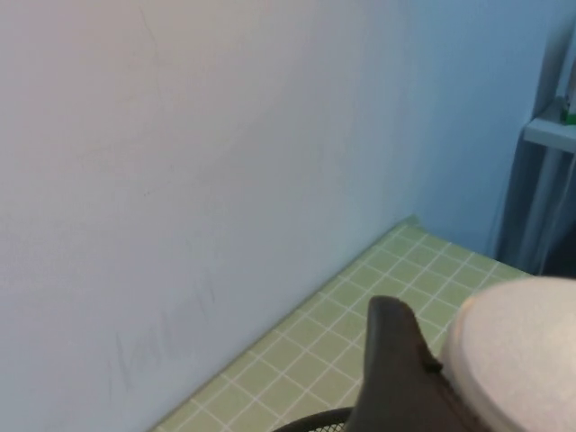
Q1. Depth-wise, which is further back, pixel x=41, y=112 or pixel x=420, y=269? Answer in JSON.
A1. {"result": "pixel x=420, y=269"}

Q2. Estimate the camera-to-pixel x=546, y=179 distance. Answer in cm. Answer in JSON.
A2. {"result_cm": 118.1}

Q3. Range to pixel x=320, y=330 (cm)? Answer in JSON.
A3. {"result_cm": 72.3}

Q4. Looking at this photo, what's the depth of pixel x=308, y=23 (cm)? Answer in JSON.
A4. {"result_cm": 53.9}

